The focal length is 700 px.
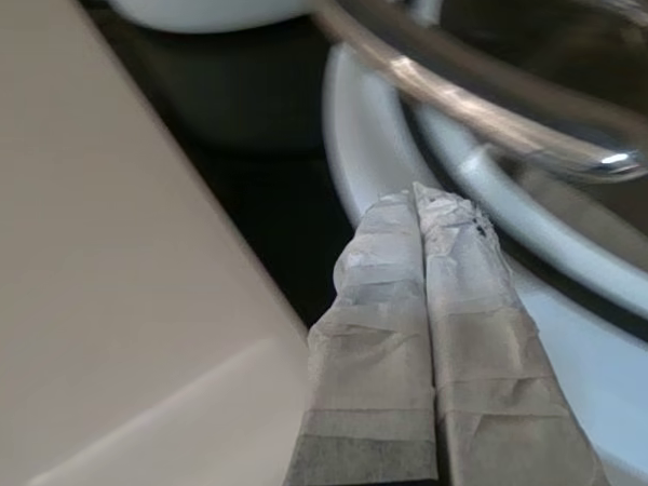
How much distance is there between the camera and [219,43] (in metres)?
0.51

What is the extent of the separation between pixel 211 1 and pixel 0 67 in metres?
0.21

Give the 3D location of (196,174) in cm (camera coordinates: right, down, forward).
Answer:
(-7.4, -4.0, 41.0)

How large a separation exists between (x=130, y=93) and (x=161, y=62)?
0.127 ft

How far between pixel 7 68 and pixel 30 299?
0.948 feet

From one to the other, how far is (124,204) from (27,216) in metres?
0.07

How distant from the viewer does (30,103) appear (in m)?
0.53

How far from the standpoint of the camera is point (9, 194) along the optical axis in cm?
45.5

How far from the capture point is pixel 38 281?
386 mm

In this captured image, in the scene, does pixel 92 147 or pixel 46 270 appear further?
pixel 92 147

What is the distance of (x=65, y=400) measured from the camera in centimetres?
32.1

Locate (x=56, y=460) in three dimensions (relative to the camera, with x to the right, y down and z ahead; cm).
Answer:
(-11.3, 9.2, 29.9)

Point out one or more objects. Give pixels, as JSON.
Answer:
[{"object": "steel bar handle", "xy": [474, 56]}]

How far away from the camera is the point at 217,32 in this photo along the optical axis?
0.52 meters

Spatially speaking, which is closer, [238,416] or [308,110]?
[238,416]

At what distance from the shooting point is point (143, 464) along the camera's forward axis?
0.28 meters

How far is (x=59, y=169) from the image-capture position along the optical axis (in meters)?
0.46

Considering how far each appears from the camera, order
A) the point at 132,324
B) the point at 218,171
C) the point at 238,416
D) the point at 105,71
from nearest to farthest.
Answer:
the point at 238,416
the point at 132,324
the point at 218,171
the point at 105,71
